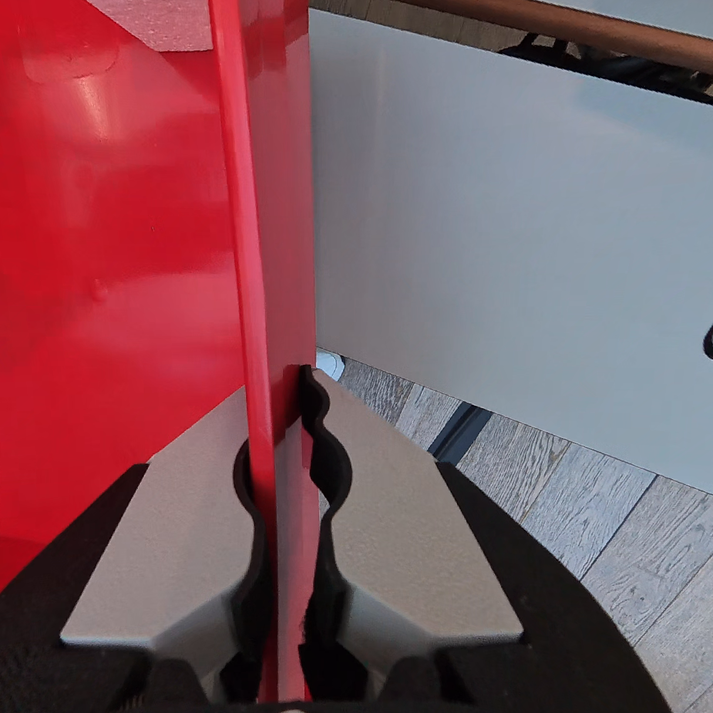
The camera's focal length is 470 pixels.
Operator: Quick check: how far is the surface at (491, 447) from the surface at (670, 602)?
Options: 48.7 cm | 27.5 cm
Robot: 48.7 cm
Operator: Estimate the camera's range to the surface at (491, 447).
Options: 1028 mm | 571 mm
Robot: 1028 mm
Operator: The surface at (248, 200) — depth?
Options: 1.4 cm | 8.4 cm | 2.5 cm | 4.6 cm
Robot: 8.4 cm
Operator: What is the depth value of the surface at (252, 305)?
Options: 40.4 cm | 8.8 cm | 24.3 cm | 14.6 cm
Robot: 8.8 cm
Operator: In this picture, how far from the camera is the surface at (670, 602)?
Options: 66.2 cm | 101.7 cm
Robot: 101.7 cm
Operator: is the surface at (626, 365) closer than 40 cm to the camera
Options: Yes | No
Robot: Yes
